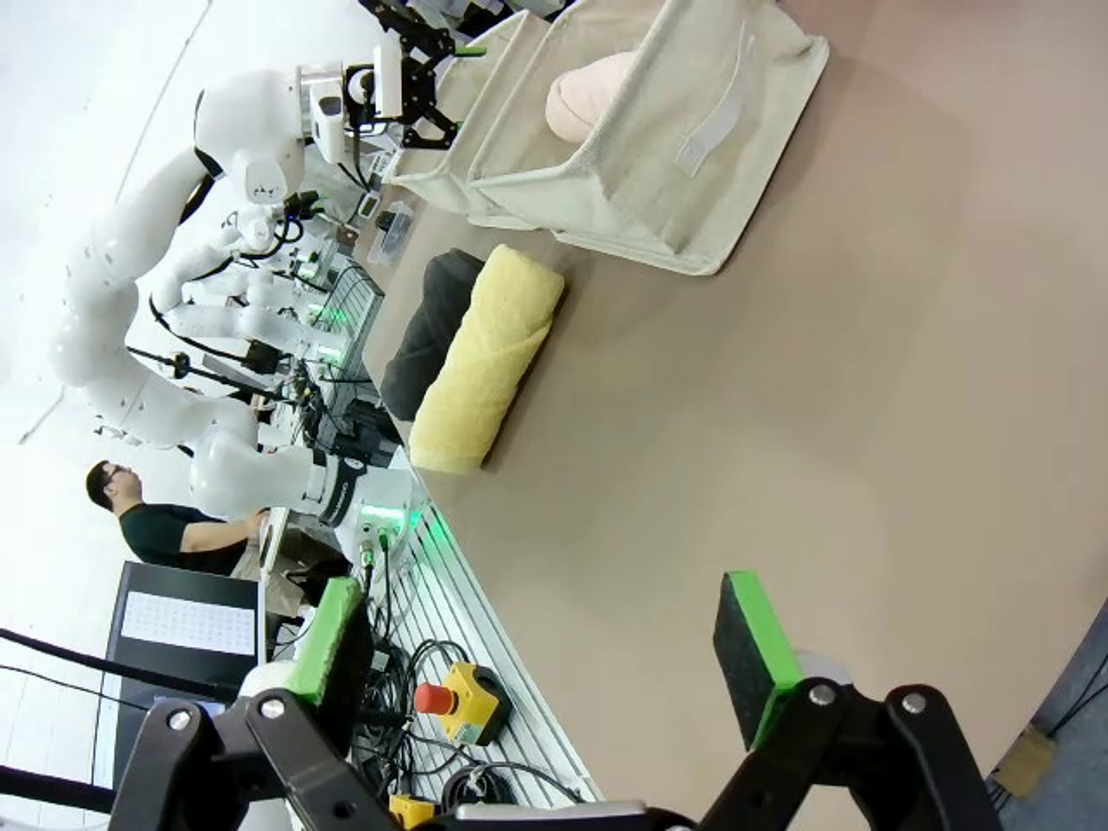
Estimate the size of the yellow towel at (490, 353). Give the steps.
Physical size ≈ 21.1 cm
Edge pixels: (438, 470), (532, 261)
Apparent size = √((532 - 438)² + (470 - 261)²) = 229 px
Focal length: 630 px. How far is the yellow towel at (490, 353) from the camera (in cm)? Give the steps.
Depth = focal length · physical size / apparent size = 630 · 21.1 / 229 = 58.0 cm
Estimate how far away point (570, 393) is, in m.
0.524
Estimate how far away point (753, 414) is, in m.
0.357
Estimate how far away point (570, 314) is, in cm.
56.6
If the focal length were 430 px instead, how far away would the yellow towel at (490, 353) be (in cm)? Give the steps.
Depth = focal length · physical size / apparent size = 430 · 21.1 / 229 = 39.6 cm
